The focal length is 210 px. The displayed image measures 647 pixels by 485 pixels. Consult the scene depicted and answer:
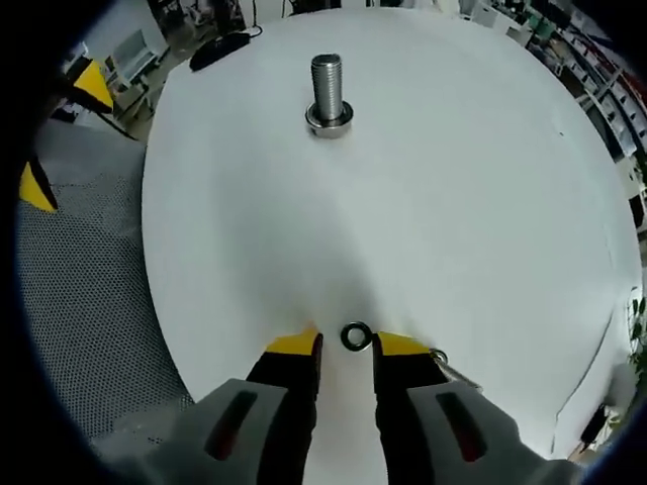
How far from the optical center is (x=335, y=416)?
110mm

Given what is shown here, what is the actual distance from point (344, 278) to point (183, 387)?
0.169 metres

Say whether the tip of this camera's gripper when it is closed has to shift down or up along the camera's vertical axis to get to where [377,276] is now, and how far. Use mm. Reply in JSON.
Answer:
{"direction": "up", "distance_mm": 34}

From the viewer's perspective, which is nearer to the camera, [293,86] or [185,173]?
[185,173]

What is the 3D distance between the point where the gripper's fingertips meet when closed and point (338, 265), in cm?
4.3

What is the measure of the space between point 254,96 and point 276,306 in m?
0.204

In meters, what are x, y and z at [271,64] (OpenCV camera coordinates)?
(-0.085, -0.223, 0.189)

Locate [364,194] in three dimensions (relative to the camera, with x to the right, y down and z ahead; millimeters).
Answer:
(17, -32, 144)

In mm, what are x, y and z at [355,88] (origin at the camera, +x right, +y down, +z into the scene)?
(16, -150, 171)

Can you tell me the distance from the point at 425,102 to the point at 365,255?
0.165 m

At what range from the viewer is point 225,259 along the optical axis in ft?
0.443

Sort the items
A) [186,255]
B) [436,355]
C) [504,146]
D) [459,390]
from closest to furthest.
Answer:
[459,390] < [436,355] < [186,255] < [504,146]

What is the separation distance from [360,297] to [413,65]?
0.891 feet

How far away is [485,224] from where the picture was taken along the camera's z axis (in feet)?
0.453

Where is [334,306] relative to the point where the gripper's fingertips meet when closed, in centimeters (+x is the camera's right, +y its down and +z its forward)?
(-1.4, -1.5, 0.0)

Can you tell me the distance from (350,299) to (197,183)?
0.156m

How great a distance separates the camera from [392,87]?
17.2 centimetres

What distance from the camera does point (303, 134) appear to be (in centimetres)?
15.7

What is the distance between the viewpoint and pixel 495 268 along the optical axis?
131mm

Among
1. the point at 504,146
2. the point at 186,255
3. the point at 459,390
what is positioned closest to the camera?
the point at 459,390

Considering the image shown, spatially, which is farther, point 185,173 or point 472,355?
point 185,173

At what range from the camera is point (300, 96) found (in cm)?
16.9

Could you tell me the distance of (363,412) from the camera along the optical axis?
0.111 metres

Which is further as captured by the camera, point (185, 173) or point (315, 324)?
point (185, 173)

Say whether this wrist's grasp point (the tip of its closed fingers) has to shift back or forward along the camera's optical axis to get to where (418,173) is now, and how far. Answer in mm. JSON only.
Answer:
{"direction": "forward", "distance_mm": 20}

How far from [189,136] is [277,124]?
10.5 centimetres

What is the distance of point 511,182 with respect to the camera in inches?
5.79
